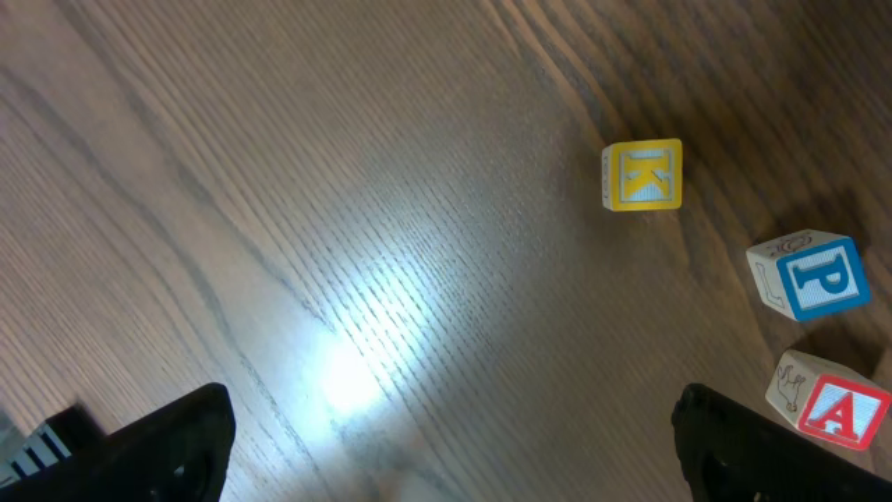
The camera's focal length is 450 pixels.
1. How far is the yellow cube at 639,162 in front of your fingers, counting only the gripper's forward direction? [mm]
125
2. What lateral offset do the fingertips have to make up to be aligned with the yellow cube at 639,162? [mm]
right 84
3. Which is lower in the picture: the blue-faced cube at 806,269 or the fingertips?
the fingertips
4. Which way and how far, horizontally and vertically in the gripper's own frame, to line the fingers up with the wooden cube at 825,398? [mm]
right 167, then down 72
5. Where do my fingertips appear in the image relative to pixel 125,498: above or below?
above
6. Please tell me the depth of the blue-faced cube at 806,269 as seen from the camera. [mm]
191
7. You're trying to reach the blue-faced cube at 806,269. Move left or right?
right
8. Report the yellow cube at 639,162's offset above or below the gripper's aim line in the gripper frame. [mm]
up 20
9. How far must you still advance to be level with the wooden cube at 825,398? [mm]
79
